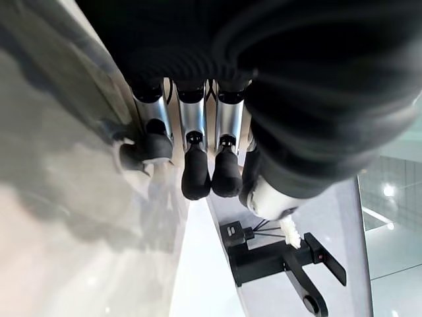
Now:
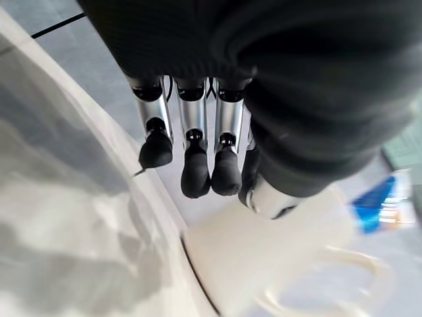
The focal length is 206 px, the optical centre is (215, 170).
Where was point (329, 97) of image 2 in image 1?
on the gripper
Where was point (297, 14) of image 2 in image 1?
on the gripper
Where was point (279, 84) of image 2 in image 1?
on the gripper
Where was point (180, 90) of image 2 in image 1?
on the gripper
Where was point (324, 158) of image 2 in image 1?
on the gripper
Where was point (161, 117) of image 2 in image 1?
on the gripper
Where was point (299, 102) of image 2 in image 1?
on the gripper
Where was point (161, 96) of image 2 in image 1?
on the gripper
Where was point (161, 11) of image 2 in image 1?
on the gripper
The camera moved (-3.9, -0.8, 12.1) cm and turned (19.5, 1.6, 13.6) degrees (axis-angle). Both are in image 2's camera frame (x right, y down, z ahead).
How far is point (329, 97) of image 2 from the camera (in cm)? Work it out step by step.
In image 1: it moves with the camera, so can't triangulate
Depth by eye ≈ 5.1 cm
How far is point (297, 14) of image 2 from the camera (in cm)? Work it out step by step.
In image 1: it moves with the camera, so can't triangulate
Depth by eye ≈ 3.8 cm
